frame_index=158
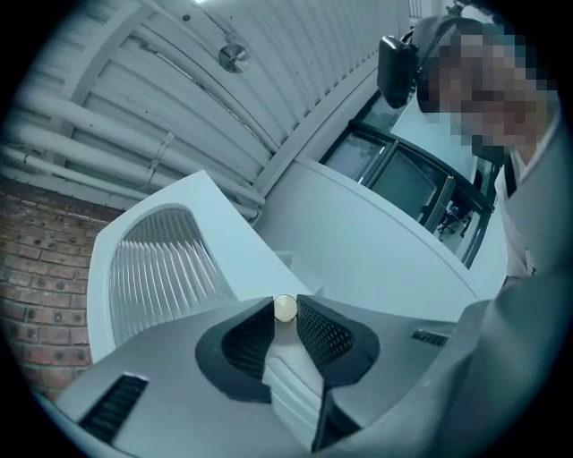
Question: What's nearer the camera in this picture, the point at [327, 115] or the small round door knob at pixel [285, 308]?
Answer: small round door knob at pixel [285, 308]

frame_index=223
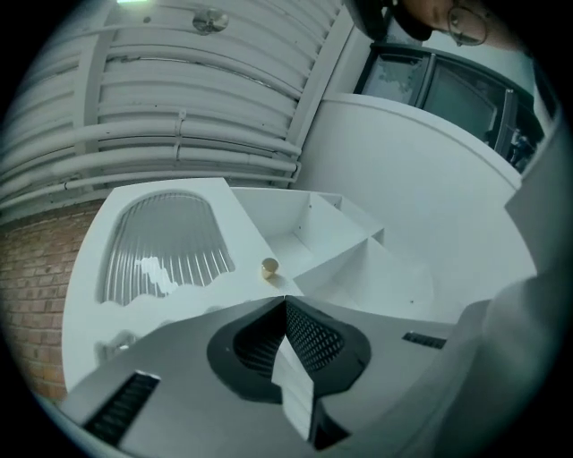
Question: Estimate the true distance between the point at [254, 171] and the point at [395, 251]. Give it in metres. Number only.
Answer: 1.17

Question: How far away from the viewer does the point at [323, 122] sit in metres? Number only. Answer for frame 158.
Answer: 1.44

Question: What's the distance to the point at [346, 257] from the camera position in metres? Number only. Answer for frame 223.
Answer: 0.42

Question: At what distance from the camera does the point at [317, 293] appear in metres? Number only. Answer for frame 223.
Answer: 0.49

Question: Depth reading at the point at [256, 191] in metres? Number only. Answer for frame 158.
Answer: 1.48

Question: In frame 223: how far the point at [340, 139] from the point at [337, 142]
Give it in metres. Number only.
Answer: 0.04

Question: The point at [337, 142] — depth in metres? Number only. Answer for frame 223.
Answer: 1.08

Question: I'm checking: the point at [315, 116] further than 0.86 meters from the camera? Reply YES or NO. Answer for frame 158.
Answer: YES

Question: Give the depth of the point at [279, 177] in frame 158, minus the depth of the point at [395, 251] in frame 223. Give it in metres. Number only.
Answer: 1.03

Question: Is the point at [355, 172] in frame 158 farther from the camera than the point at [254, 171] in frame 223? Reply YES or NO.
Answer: YES

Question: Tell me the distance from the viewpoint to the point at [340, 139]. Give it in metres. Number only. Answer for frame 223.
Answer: 1.05

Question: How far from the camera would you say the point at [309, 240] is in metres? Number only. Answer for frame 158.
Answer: 1.31

